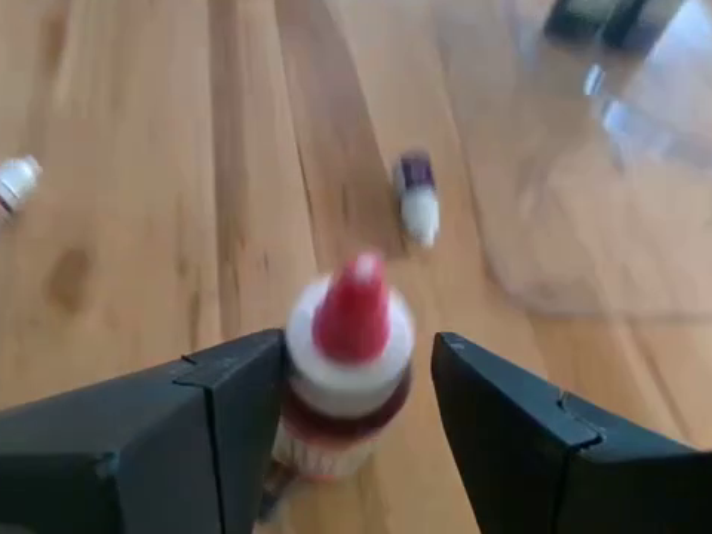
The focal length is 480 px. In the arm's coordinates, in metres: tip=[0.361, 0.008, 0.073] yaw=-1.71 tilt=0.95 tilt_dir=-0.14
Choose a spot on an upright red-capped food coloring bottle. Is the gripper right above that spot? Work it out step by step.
Upright red-capped food coloring bottle: pixel (347, 349)
Spot straight below the gripper: (365, 350)
Gap right in the picture ≈ -0.005 m
Gap up in the picture ≈ -0.007 m
Picture right, in the arm's axes = (cos(yaw), sin(yaw)) = (cos(-1.71), sin(-1.71)) = (-0.139, -0.990)
Picture up, in the arm's axes = (-sin(yaw), cos(yaw)) = (0.990, -0.139)
Move = gap right × picture right + gap up × picture up = -0.005 × (-0.139, -0.990) + (-0.007) × (0.990, -0.139) = (-0.006, 0.006) m
New position = tip + move = (0.361, 0.008) + (-0.006, 0.006) = (0.355, 0.014) m
Length of the move = √((-0.006)² + 0.006²) = 0.008 m
Lined up (within 0.02 m)? 0.008 < 0.02, so yes
